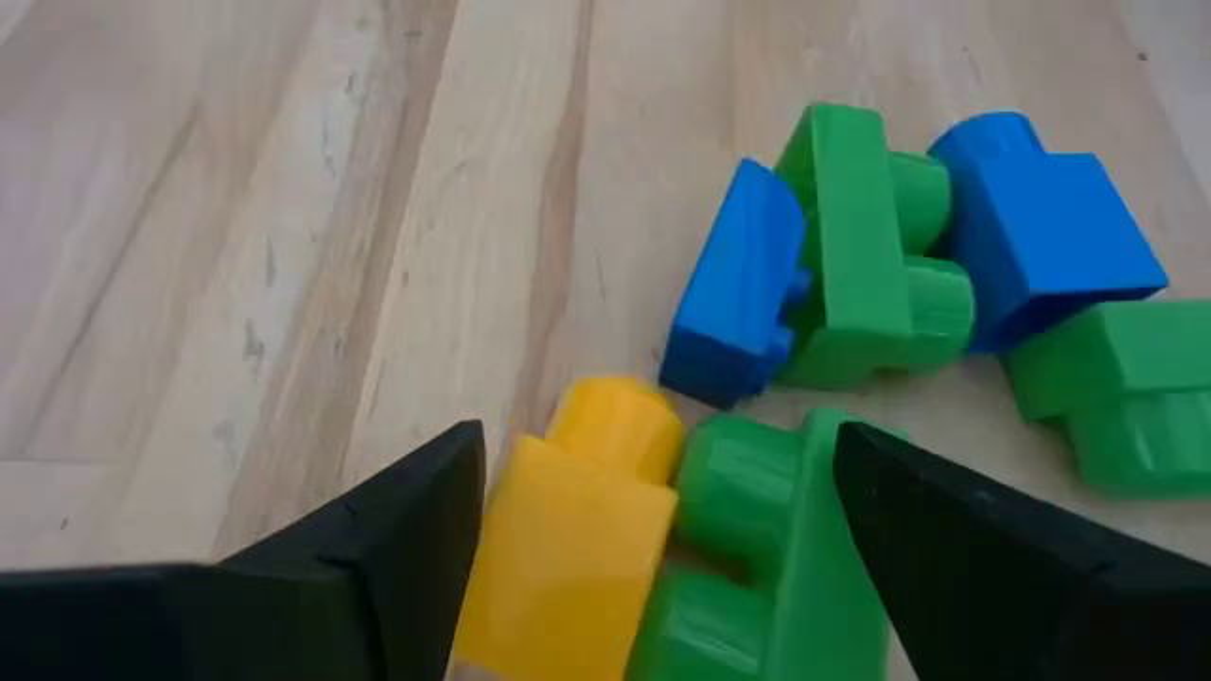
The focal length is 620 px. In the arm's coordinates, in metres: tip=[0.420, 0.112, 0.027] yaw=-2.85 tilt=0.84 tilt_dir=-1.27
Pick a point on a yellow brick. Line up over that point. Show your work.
Yellow brick: at (570, 511)
Spot straight below the gripper: (667, 449)
Error right in the picture ≈ -0.016 m
Error up in the picture ≈ -0.013 m
Picture right, in the arm's axes = (cos(yaw), sin(yaw)) = (cos(-2.85), sin(-2.85)) = (-0.958, -0.287)
Picture up, in the arm's axes = (-sin(yaw), cos(yaw)) = (0.287, -0.958)
Move = error right × picture right + error up × picture up = -0.016 × (-0.958, -0.287) + (-0.013) × (0.287, -0.958) = (0.012, 0.017) m
New position = tip + move = (0.420, 0.112) + (0.012, 0.017) = (0.432, 0.129) m
Length of the move = √(0.012² + 0.017²) = 0.021 m
Already lined up (within 0.02 m)? 0.021 ≥ 0.02, so no
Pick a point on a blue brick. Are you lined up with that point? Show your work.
Blue brick: at (737, 284)
Spot straight below the gripper: (667, 449)
Error right in the picture ≈ 0.014 m
Error up in the picture ≈ 0.029 m
Picture right, in the arm's axes = (cos(yaw), sin(yaw)) = (cos(-2.85), sin(-2.85)) = (-0.958, -0.287)
Picture up, in the arm's axes = (-sin(yaw), cos(yaw)) = (0.287, -0.958)
Move = error right × picture right + error up × picture up = 0.014 × (-0.958, -0.287) + 0.029 × (0.287, -0.958) = (-0.005, -0.032) m
New position = tip + move = (0.420, 0.112) + (-0.005, -0.032) = (0.415, 0.080) m
Length of the move = √((-0.005)² + (-0.032)²) = 0.032 m
Lined up (within 0.02 m)? 0.032 ≥ 0.02, so no
